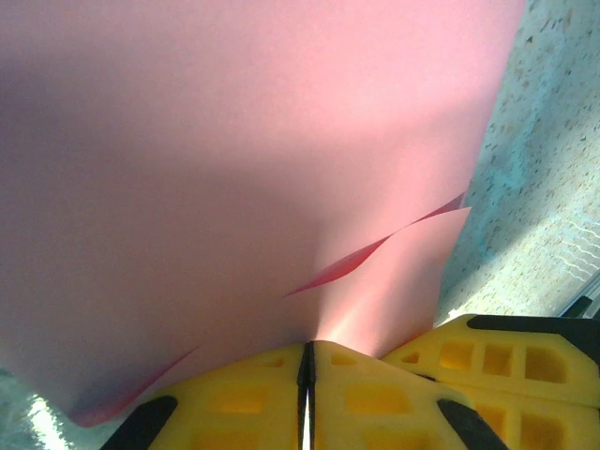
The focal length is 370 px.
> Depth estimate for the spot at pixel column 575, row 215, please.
0.199 metres
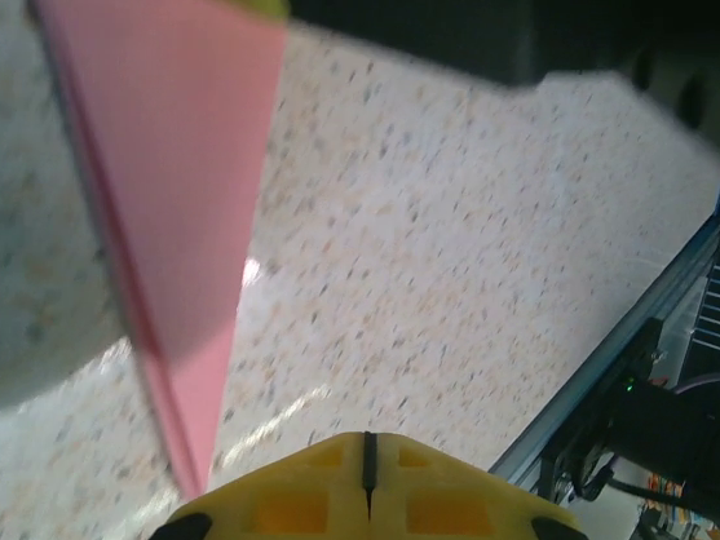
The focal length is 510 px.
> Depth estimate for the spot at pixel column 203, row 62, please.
0.098 metres
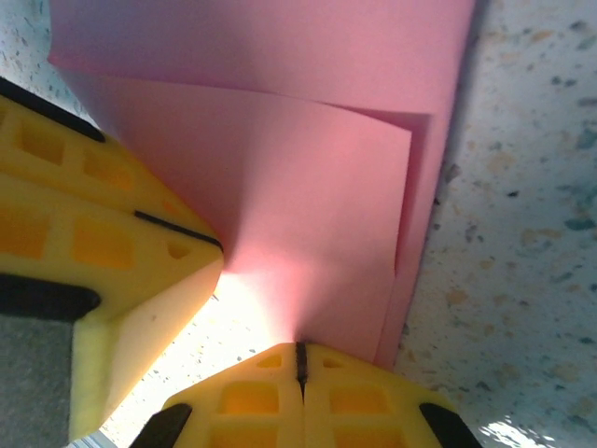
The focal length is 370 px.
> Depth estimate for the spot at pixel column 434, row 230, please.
0.062 metres
